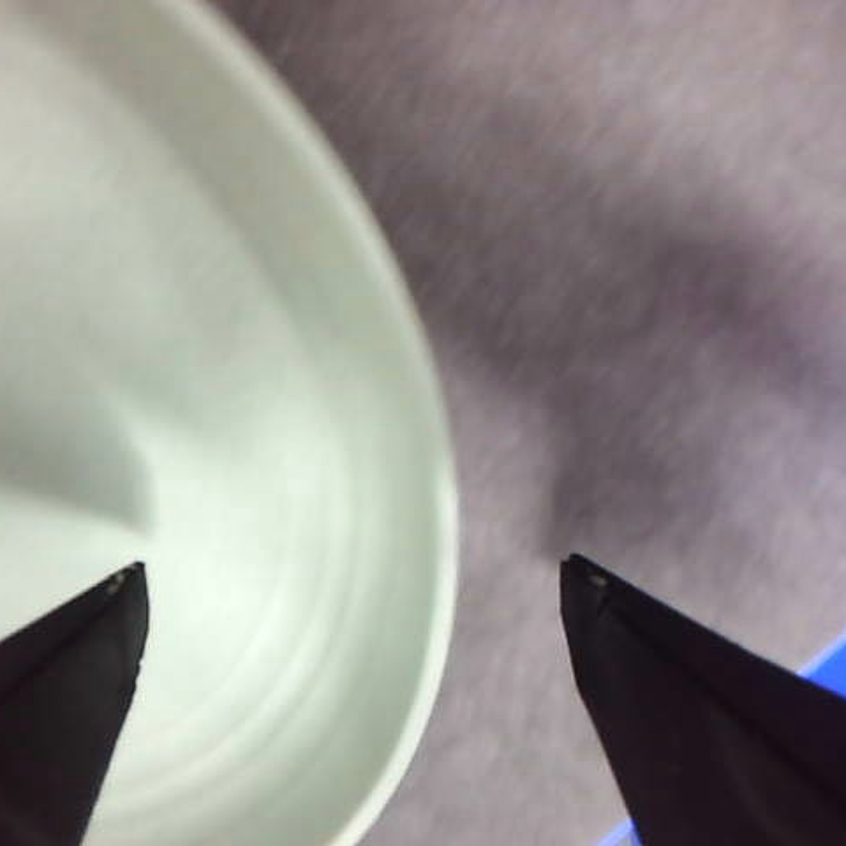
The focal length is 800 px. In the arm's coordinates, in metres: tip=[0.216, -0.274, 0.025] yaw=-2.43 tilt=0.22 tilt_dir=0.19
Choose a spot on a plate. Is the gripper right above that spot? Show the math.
Plate: pixel (46, 353)
Where the gripper would land: (364, 566)
Offset right in the image ≈ -0.060 m
Offset up in the image ≈ 0.036 m
Image right, in the arm's axes = (cos(yaw), sin(yaw)) = (cos(-2.43), sin(-2.43)) = (-0.757, -0.653)
Image up, in the arm's axes = (-sin(yaw), cos(yaw)) = (0.653, -0.757)
Move = offset right · image right + offset up · image up = -0.060 · (-0.757, -0.653) + 0.036 · (0.653, -0.757) = (0.069, 0.012) m
Goal = tip + move = (0.216, -0.274) + (0.069, 0.012) = (0.285, -0.262) m
Length of the move = √(0.069² + 0.012²) = 0.070 m
Lined up (within 0.02 m)? 0.070 ≥ 0.02, so no
